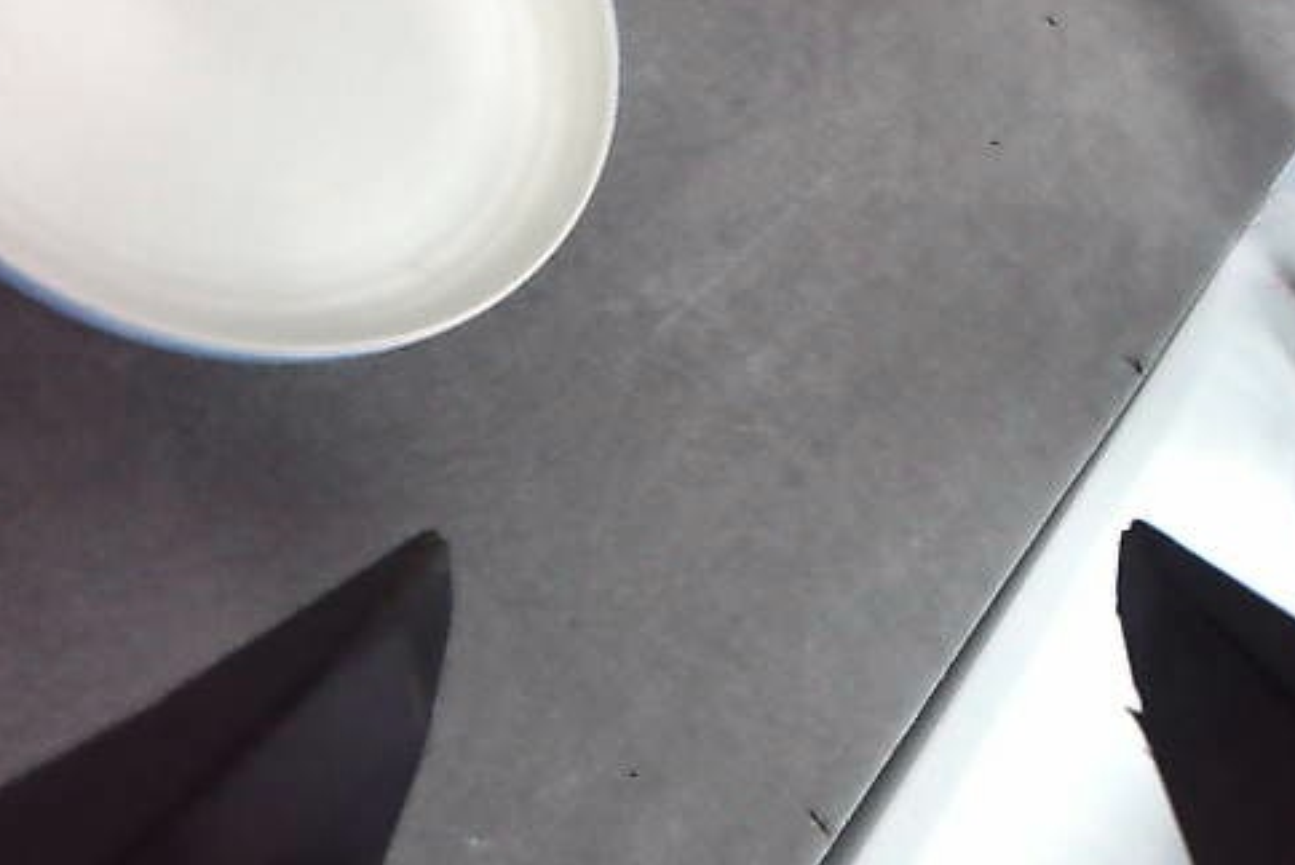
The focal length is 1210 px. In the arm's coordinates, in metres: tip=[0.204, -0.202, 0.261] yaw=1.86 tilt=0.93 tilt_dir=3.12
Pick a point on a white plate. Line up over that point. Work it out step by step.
White plate: pixel (207, 1)
Spot straight below the gripper: (445, 803)
Error right in the picture ≈ -0.093 m
Error up in the picture ≈ 0.174 m
Picture right, in the arm's axes = (cos(yaw), sin(yaw)) = (cos(1.86), sin(1.86)) = (-0.285, 0.958)
Picture up, in the arm's axes = (-sin(yaw), cos(yaw)) = (-0.958, -0.285)
Move = error right × picture right + error up × picture up = -0.093 × (-0.285, 0.958) + 0.174 × (-0.958, -0.285) = (-0.140, -0.139) m
New position = tip + move = (0.204, -0.202) + (-0.140, -0.139) = (0.064, -0.341) m
Distance to move = √((-0.140)² + (-0.139)²) = 0.197 m
Lined up before moving (within 0.02 m)? 0.197 ≥ 0.02, so no
